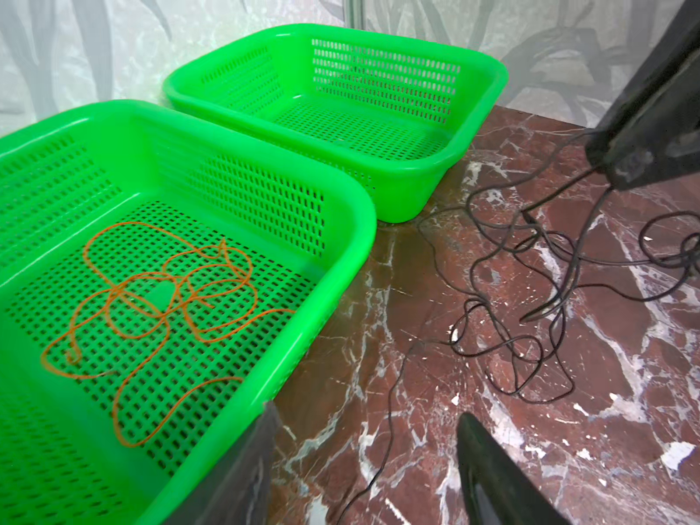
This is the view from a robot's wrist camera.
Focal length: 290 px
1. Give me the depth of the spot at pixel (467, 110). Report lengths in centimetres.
About 38.5 centimetres.
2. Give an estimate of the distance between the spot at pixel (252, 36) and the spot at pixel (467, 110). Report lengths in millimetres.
About 333 millimetres.
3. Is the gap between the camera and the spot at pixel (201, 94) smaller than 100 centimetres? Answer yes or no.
Yes.
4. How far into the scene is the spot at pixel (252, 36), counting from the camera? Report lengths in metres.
About 0.448 metres.
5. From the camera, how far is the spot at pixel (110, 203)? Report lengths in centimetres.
About 36.5 centimetres.
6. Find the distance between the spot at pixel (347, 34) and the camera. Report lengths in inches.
About 17.3 inches.
